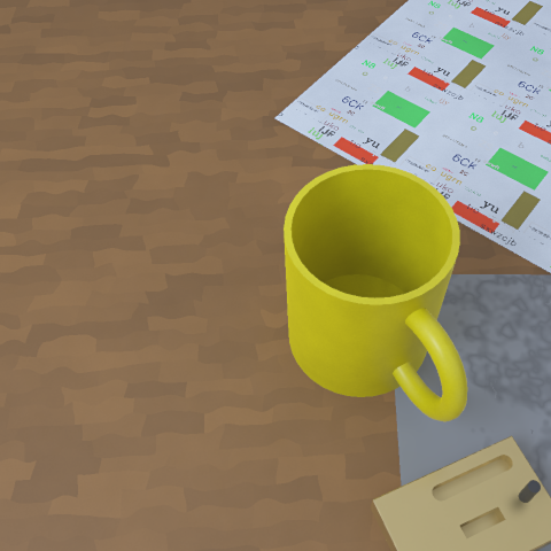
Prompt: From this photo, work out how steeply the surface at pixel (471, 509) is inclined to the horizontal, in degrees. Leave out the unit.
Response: 0

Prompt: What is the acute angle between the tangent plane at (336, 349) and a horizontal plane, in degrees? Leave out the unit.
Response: 90

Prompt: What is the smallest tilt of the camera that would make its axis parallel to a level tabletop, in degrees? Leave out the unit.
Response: 56

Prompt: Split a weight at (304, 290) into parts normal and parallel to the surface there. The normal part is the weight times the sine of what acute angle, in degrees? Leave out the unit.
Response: 0

